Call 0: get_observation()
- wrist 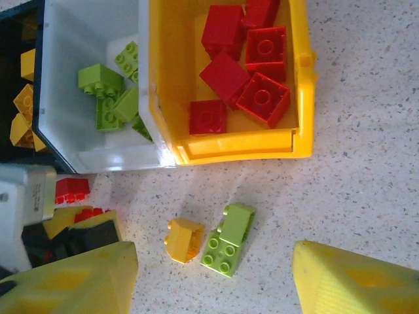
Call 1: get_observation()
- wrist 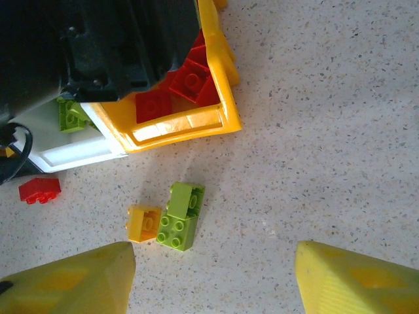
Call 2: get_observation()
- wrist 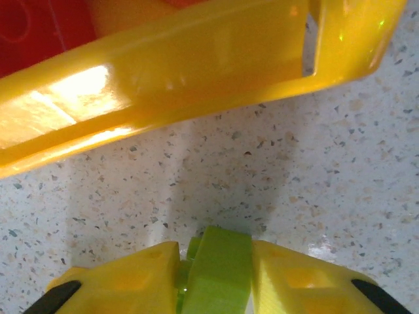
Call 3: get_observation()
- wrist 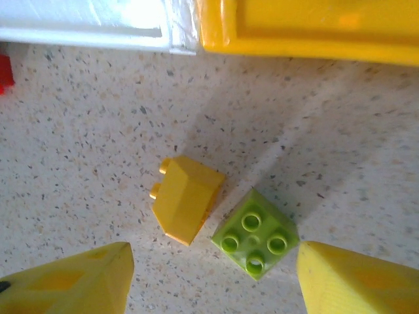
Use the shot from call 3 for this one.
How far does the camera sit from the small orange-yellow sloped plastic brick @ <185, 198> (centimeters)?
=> Looks like 11.8cm.
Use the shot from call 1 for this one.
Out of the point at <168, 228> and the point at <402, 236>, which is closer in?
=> The point at <402, 236> is nearer.
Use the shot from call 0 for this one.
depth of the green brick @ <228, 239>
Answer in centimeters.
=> It's roughly 21.7cm from the lens.
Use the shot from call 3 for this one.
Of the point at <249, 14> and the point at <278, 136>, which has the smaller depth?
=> That would be the point at <249, 14>.
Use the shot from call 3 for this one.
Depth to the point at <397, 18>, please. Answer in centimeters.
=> The camera is 8.4cm from the point at <397, 18>.
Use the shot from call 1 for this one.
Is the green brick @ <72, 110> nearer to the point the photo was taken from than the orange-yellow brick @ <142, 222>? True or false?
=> False
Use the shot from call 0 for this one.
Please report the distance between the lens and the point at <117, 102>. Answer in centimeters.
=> It's about 27.4cm away.
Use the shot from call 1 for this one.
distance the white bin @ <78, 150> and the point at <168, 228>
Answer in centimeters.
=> The distance is about 12.7cm.
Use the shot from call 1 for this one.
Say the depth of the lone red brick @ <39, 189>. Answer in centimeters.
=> It's 30.4cm away.
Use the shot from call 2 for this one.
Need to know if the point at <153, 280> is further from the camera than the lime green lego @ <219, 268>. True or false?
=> False
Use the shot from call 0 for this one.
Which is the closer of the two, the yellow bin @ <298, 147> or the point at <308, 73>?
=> The closer one is the point at <308, 73>.
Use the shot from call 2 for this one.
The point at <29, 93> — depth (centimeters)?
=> Depth: 5.8cm.
